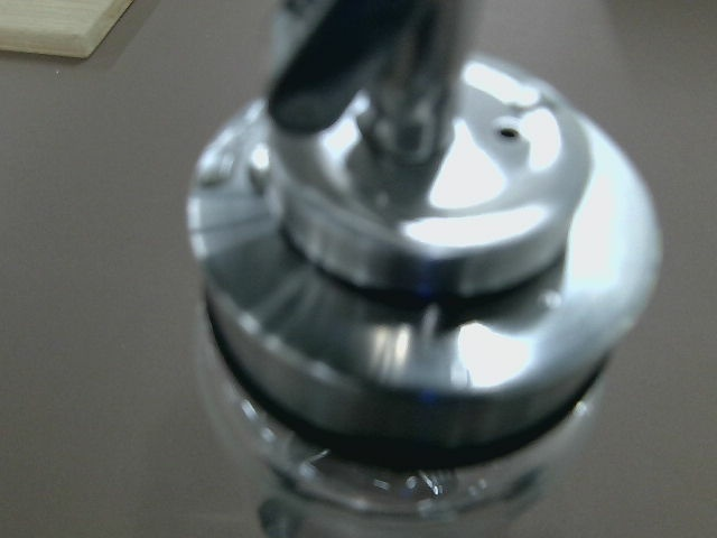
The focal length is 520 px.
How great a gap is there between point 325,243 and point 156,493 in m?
0.115

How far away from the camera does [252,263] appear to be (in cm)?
17.5

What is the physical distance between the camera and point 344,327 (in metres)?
0.149

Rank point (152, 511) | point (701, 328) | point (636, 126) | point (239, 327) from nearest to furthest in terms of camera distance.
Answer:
point (239, 327) → point (152, 511) → point (701, 328) → point (636, 126)

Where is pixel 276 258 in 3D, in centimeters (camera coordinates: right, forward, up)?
(-2.8, 17.3, 0.3)

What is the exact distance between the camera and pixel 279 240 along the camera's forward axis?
0.177 m

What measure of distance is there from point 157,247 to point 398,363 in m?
0.168

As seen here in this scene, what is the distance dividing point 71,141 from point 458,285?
0.262 meters

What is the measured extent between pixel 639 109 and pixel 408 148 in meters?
0.274

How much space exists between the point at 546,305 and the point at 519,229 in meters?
0.028

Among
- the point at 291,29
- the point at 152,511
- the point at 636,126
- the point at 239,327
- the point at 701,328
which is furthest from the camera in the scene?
the point at 636,126

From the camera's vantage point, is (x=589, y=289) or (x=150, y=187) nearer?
(x=589, y=289)

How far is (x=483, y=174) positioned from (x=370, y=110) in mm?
42

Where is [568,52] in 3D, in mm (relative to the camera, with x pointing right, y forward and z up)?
(161, 400, 166)

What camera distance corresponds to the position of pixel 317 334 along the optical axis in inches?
5.86

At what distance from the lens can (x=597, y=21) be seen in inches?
17.06

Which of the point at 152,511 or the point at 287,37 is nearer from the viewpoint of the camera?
the point at 287,37

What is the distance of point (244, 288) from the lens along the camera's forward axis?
0.552ft

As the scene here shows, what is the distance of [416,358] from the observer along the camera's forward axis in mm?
141

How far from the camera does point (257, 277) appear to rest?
170mm

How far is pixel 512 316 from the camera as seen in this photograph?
157mm

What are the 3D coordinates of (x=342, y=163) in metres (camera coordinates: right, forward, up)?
(-0.006, 0.168, 0.034)

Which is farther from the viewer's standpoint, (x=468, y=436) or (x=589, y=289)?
(x=589, y=289)
